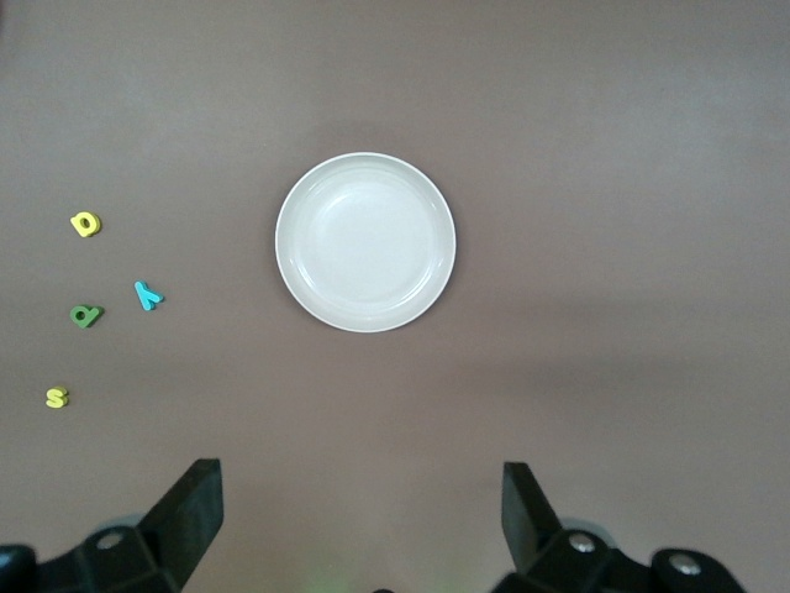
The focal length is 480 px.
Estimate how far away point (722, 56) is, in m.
0.511
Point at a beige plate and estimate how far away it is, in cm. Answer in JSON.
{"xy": [365, 241], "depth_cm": 54.5}
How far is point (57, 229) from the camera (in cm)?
54.0
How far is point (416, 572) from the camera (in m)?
0.648
